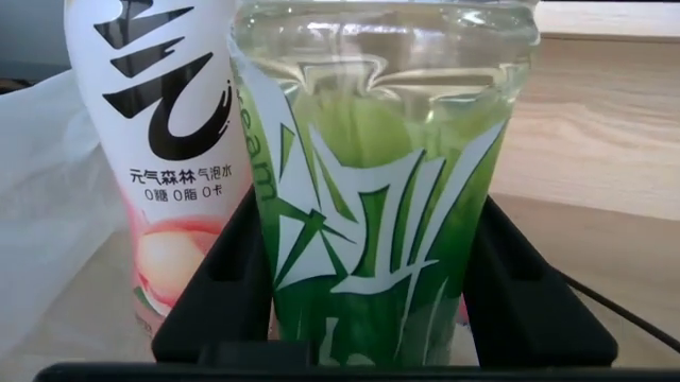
Q: Point (639, 90) or point (496, 342): which one is nearer the camera?
A: Point (496, 342)
Q: Estimate depth: point (83, 51). Round it.
A: ~10 cm
Q: how far away is point (618, 277) from the camera in this shot
Round it.
A: ~25 cm
Q: What's the range from the camera to point (658, 186)? Round it.
A: ~34 cm
Q: Depth-wise, point (667, 109) or point (659, 352): which comes first?
A: Point (659, 352)
Q: what's the real distance point (618, 277) to point (658, 186)
Round it.
A: ~16 cm
Q: Point (667, 109) and point (659, 352): distance? Round it.
A: ~24 cm
